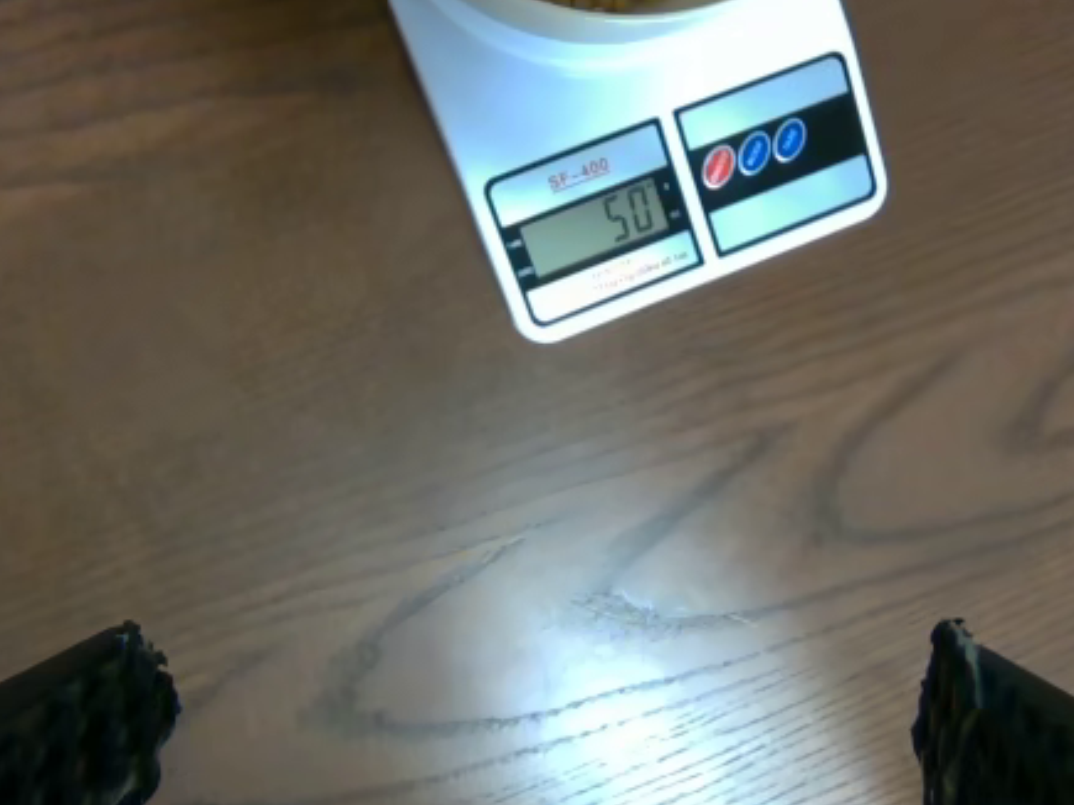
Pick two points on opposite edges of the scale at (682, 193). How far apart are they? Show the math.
Actual size ~ 15.0 cm
Edges: (451, 156), (839, 5)
Apparent size = sqrt((839 - 451)**2 + (156 - 5)**2) = 416 px
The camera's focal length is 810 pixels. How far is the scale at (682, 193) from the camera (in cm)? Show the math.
Distance from the camera = focal length * actual size / apparent size = 810 * 15.0 / 416 = 29.2 cm
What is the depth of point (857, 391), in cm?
32.3
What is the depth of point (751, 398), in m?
0.318
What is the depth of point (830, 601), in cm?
33.0
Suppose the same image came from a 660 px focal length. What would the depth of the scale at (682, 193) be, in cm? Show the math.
Distance from the camera = focal length * actual size / apparent size = 660 * 15.0 / 416 = 23.8 cm
